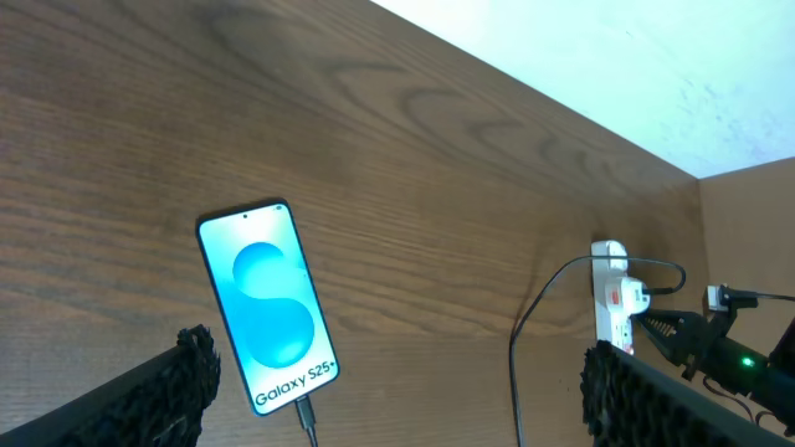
Prompt: will need to grip the phone at (257, 268), how wide is it
Measure in cm.
Response: 7.3 cm

Prompt: What's the span of the phone at (257, 268) along its longest direction? Measure in cm.
Response: 16.0 cm

